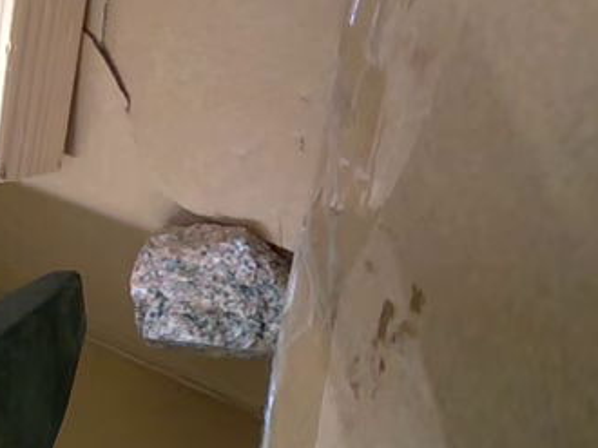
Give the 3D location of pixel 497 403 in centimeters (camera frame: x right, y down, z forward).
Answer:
(1.6, 1.4, 5.9)

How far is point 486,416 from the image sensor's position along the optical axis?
61 mm

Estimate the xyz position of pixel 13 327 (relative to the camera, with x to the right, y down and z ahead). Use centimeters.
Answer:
(-3.4, 1.2, 8.3)

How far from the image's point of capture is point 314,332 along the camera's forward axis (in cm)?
10.8

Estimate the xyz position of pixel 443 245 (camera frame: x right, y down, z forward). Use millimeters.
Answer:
(14, 2, 72)

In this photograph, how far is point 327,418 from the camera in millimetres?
101

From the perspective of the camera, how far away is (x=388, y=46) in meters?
0.087

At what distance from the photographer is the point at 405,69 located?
83 mm

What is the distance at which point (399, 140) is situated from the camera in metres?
0.083

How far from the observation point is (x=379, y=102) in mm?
89

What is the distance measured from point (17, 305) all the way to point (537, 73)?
0.069 metres

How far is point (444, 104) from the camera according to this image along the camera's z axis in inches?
2.86

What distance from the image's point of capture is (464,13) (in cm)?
7.0
